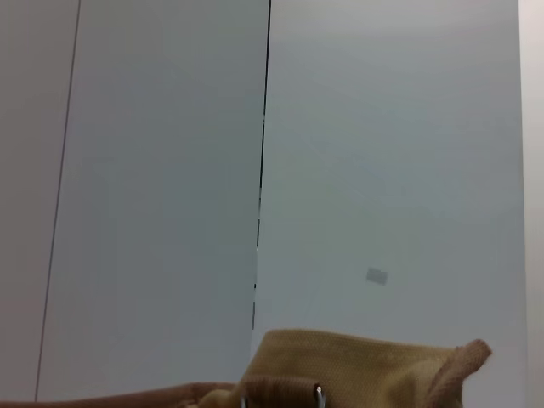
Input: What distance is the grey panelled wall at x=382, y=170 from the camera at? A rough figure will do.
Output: About 84 centimetres.
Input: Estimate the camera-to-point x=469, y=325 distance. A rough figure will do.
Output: About 76 centimetres.
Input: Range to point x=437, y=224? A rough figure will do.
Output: About 80 centimetres.
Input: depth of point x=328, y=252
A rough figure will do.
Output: About 85 centimetres.
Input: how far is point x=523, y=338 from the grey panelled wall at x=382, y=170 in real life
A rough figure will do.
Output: About 32 centimetres.
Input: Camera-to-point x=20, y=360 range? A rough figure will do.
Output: About 50 centimetres.
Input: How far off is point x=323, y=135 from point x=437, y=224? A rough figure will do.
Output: About 24 centimetres.
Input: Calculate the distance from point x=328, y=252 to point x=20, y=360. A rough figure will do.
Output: About 49 centimetres.
